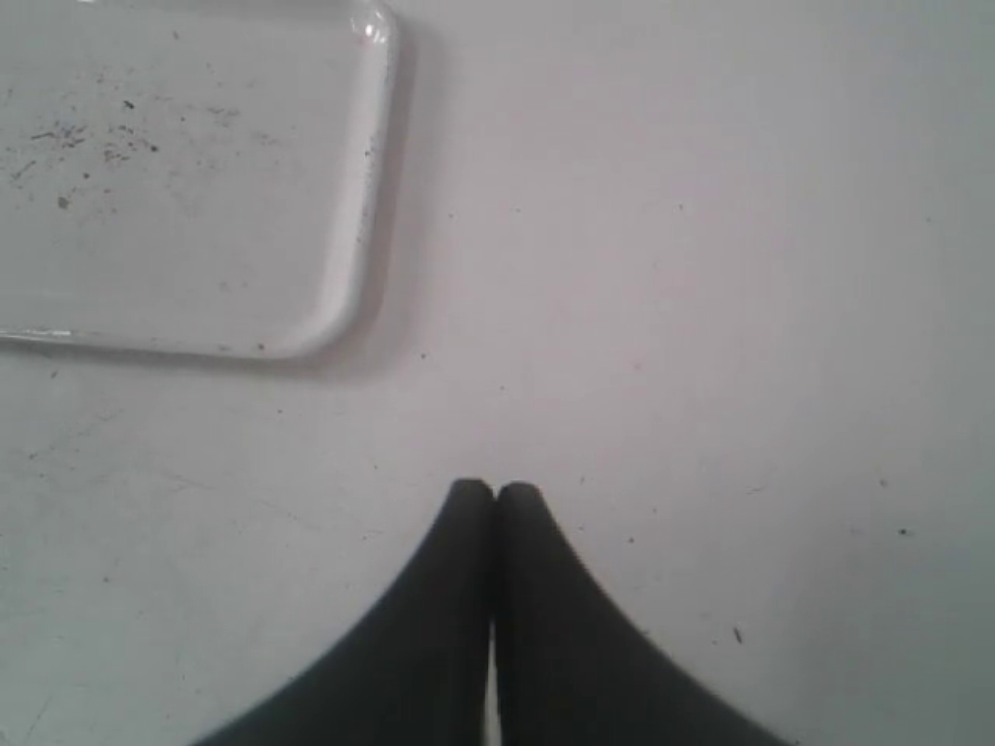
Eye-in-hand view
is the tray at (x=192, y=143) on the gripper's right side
no

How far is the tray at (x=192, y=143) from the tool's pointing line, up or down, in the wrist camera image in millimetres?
The gripper-frame vertical offset from the gripper line to the tray at (x=192, y=143) comes out to 35 mm up.

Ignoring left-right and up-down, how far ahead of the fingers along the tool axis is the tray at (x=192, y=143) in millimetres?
For the fingertips to be even with the tray at (x=192, y=143), the arm must advance 247 mm.

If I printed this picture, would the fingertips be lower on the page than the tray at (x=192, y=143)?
Yes.

